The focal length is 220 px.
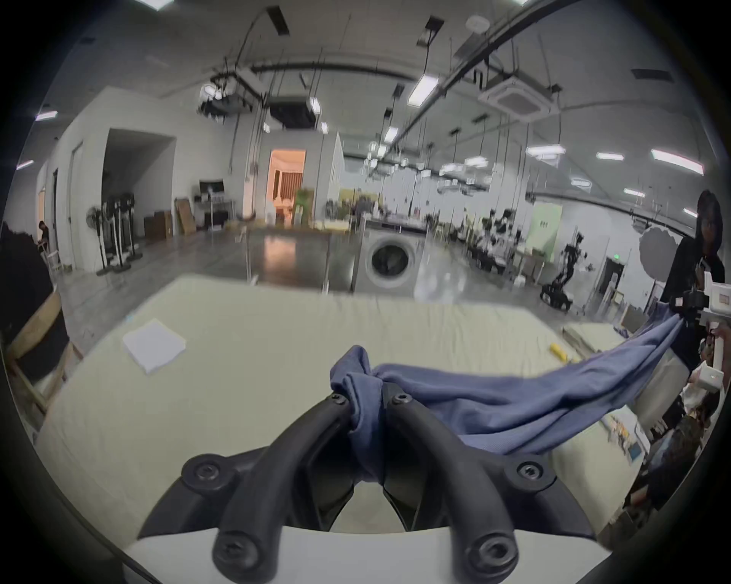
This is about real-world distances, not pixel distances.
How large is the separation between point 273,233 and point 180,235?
4202 mm

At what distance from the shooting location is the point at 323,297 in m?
0.90

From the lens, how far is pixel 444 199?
740.0 cm

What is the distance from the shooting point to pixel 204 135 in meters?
3.39

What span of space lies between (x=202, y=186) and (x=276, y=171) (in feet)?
8.31

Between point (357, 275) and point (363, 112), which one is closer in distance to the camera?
point (357, 275)

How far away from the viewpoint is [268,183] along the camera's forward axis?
5.78 metres

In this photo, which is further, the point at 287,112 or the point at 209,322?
the point at 287,112

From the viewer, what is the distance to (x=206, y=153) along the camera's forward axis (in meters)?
3.72

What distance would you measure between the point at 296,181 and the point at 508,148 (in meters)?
7.00

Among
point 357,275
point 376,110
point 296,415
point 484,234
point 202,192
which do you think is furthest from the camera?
point 376,110

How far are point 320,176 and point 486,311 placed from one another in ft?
20.62

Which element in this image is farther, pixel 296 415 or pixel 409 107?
pixel 409 107

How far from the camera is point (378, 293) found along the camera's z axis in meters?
2.09

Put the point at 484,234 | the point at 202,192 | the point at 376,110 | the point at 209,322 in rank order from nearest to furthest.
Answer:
the point at 209,322 → the point at 202,192 → the point at 484,234 → the point at 376,110

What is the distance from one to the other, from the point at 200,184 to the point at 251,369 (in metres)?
5.66

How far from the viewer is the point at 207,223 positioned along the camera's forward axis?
14.567ft

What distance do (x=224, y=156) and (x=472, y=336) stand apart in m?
7.04

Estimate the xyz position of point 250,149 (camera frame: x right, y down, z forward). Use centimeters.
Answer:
(-329.3, -407.1, 467.3)

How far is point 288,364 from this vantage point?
51.6cm

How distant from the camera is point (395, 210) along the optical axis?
295.97 inches

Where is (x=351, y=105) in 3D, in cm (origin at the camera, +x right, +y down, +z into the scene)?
(-54.7, -705.0, 607.6)

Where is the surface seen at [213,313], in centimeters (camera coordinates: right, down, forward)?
(-53.6, 7.4, 63.1)
